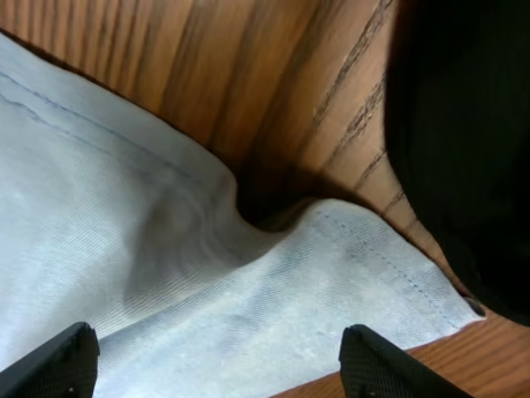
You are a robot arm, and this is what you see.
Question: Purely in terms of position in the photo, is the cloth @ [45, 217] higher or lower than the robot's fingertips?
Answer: Higher.

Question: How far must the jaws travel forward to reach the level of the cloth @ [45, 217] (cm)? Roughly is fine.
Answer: Approx. 3 centimeters.

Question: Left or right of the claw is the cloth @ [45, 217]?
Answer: Left.

